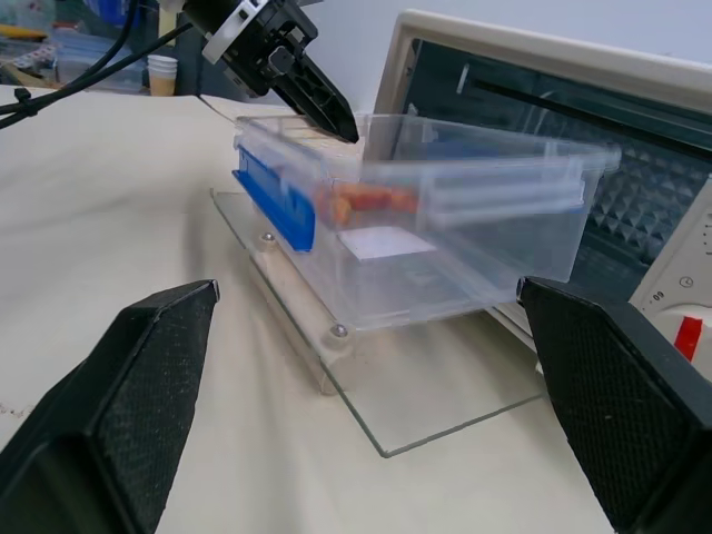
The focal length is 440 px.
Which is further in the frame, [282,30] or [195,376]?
[282,30]

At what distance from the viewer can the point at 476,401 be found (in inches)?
9.82

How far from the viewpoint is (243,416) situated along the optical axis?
214 mm

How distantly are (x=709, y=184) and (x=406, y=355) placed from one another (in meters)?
0.177

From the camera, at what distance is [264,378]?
9.32 inches

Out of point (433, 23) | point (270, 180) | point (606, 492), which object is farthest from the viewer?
point (433, 23)

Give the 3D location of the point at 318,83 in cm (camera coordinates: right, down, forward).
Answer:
(-2.1, -12.1, 29.0)

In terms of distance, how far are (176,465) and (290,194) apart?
0.165 metres

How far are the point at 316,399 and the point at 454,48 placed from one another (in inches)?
10.42

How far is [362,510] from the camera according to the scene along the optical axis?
182 mm

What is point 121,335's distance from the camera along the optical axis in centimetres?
6.9

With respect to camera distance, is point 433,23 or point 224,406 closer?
point 224,406

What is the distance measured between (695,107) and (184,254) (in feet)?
1.068

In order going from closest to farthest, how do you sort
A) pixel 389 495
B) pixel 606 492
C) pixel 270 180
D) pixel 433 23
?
pixel 606 492, pixel 389 495, pixel 270 180, pixel 433 23

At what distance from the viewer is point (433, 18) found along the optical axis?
31.9cm

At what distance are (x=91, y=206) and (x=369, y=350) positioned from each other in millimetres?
273

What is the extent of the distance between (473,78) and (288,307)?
21.3 cm

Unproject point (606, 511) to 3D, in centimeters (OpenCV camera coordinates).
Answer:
(4.1, 3.9, 6.9)

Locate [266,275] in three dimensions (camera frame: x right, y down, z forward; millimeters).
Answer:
(-57, 6, 301)

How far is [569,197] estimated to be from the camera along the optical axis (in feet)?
0.754

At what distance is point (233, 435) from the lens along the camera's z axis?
0.669 ft

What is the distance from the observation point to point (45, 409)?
0.188 ft
